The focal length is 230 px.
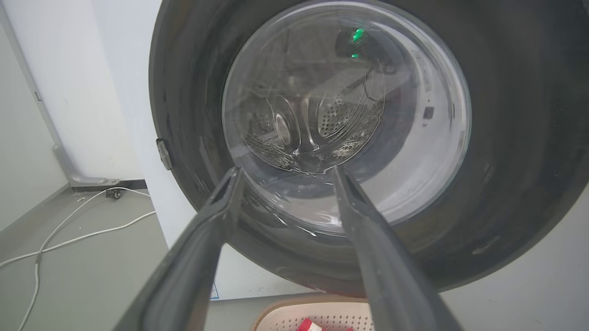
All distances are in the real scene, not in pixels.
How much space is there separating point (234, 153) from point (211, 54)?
0.535ft

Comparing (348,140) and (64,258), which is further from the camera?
(64,258)

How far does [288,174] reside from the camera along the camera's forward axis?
0.456m

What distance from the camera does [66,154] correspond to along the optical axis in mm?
968

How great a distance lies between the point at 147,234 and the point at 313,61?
84.7cm

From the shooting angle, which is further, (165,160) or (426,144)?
(426,144)

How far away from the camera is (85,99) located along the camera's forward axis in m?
0.875

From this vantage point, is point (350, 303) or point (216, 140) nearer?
point (216, 140)

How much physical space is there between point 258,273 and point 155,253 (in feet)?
1.432

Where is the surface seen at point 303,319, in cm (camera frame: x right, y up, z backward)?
(2.3, -32.2, -44.7)

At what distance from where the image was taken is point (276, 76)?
0.369 m

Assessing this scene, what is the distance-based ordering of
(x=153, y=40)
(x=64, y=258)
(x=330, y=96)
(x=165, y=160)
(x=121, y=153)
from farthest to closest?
1. (x=121, y=153)
2. (x=64, y=258)
3. (x=330, y=96)
4. (x=165, y=160)
5. (x=153, y=40)

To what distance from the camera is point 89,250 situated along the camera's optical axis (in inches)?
29.67

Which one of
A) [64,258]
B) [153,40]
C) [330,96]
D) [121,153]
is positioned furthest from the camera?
[121,153]

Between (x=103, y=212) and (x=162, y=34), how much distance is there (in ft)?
3.266

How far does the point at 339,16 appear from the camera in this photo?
1.025ft

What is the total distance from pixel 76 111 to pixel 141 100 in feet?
2.883

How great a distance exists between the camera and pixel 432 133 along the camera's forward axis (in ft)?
1.295

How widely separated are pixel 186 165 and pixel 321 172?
0.826 feet

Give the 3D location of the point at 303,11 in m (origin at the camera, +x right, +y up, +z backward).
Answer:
(0.016, 0.203, -0.305)

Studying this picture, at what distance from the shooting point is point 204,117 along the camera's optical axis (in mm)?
337

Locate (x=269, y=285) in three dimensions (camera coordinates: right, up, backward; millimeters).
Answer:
(-55, -307, -546)

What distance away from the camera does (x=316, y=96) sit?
0.402m
